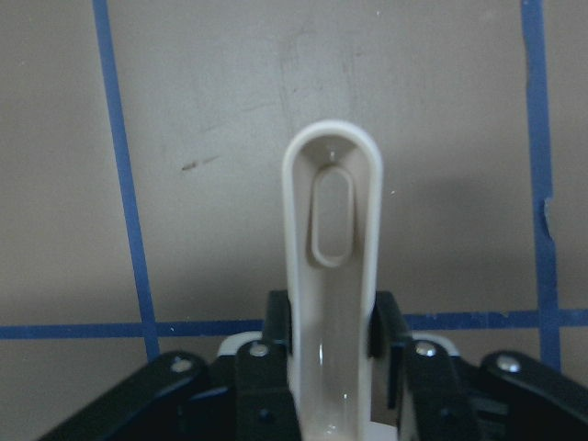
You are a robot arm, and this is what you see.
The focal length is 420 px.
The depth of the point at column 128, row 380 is 0.094 m.
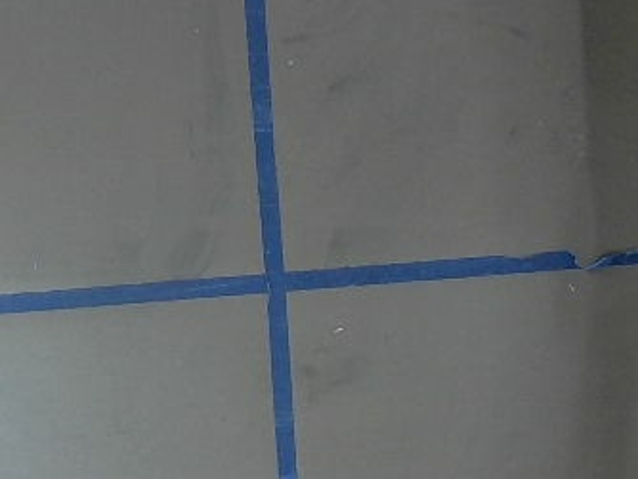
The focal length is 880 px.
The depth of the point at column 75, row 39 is 0.434 m.
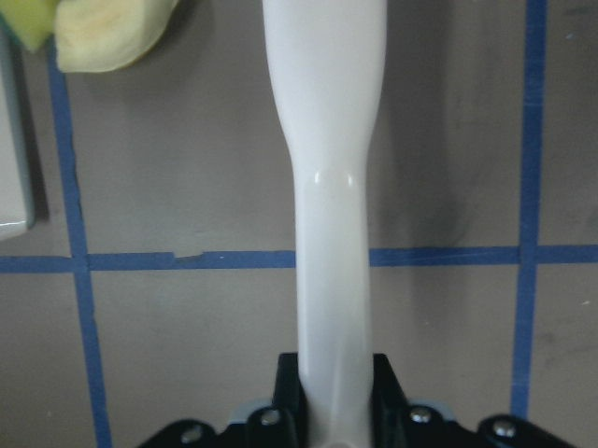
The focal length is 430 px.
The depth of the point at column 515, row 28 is 0.209 m.
